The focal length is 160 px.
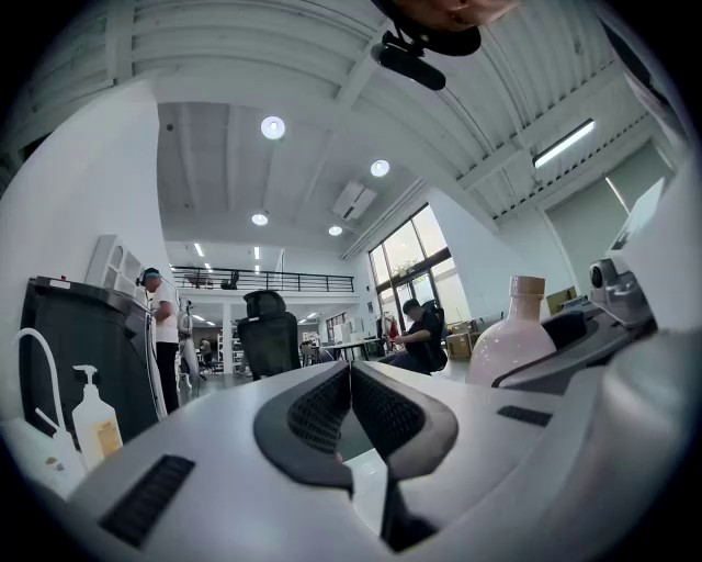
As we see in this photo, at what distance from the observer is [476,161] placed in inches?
61.57

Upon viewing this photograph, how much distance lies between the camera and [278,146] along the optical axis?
3.607 meters

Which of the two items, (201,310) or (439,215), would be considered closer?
(439,215)

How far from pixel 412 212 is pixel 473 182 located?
352.0 centimetres

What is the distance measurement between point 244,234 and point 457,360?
7495 mm

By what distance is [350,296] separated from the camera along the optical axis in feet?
23.287

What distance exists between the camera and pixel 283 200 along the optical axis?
17.448 ft

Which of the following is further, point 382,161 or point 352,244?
point 352,244

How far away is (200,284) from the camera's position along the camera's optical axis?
4.772 m

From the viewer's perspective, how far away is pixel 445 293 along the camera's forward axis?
4.152m

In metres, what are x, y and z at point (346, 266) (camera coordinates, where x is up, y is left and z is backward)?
(0.646, 0.137, -7.622)

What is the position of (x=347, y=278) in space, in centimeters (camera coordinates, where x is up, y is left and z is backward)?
(8.4, 8.3, -732.9)

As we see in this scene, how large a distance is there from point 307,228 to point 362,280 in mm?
3184

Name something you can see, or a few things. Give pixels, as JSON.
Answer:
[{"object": "pump bottle", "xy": [97, 423]}]

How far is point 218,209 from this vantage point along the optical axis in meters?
4.939

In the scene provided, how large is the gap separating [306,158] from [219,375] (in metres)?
7.050

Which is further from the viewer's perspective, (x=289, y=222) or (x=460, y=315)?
(x=289, y=222)

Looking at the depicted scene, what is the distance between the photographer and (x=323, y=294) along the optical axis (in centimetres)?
657.1
